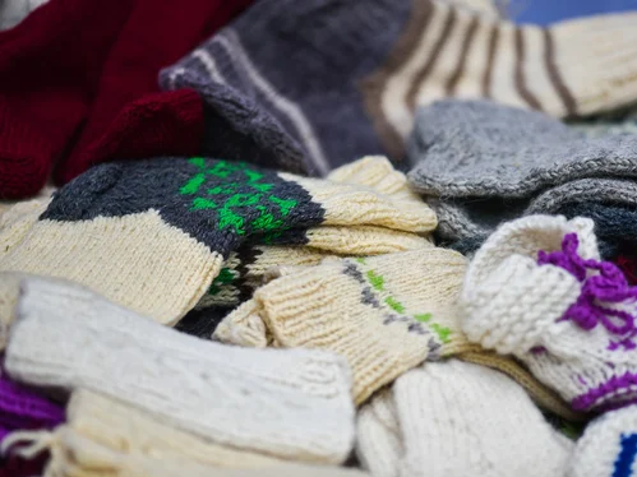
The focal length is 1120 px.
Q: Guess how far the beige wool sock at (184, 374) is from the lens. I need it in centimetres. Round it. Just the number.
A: 54
